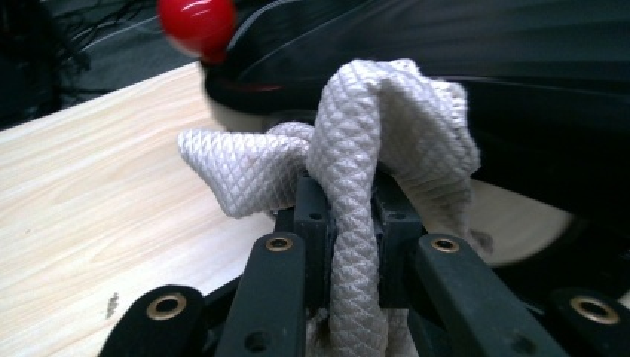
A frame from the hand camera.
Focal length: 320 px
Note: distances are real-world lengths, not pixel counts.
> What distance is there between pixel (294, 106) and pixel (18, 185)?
Approximately 297mm.
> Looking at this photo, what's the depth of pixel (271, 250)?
Approximately 70mm.
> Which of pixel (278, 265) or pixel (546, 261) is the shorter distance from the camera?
Pixel (278, 265).
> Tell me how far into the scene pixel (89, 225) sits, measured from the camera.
Approximately 245mm.
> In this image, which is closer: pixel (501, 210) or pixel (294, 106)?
Pixel (294, 106).
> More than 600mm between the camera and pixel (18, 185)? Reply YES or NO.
NO.
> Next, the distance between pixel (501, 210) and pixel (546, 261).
Approximately 42mm.
